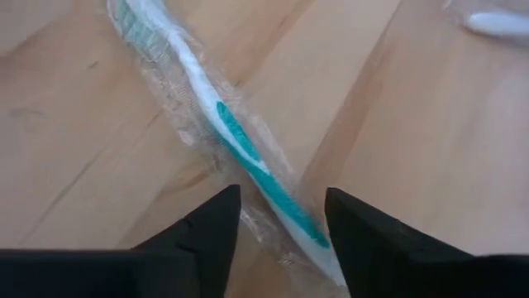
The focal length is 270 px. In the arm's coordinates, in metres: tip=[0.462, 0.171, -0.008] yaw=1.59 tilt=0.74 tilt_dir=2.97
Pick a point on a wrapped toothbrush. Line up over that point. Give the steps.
Wrapped toothbrush: at (240, 144)
Spot straight below the gripper: (288, 196)
Gap right in the image ≈ -0.021 m
Gap up in the image ≈ 0.019 m
Image right, in the arm's axes = (cos(yaw), sin(yaw)) = (cos(1.59), sin(1.59)) = (-0.019, 1.000)
Image up, in the arm's axes = (-sin(yaw), cos(yaw)) = (-1.000, -0.019)
Move = gap right · image right + gap up · image up = -0.021 · (-0.019, 1.000) + 0.019 · (-1.000, -0.019) = (-0.019, -0.021) m
Goal = tip + move = (0.462, 0.171) + (-0.019, -0.021) = (0.443, 0.150) m
Distance to move = √((-0.019)² + (-0.021)²) = 0.028 m
Lined up already (within 0.02 m)? 0.028 ≥ 0.02, so no
